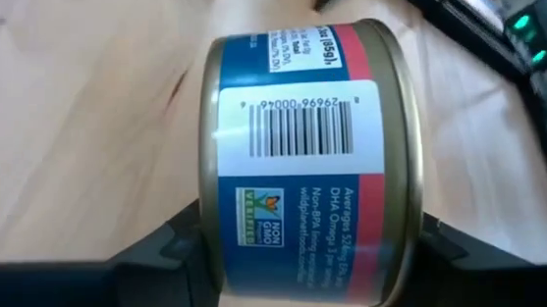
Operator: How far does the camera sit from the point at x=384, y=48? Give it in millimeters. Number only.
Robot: 77
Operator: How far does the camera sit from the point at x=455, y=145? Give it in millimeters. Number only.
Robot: 337
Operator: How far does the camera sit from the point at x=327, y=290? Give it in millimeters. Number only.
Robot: 77
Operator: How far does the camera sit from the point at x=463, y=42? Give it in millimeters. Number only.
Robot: 463
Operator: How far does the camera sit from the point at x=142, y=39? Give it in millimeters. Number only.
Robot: 179
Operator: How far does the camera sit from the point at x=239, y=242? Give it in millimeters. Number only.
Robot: 71
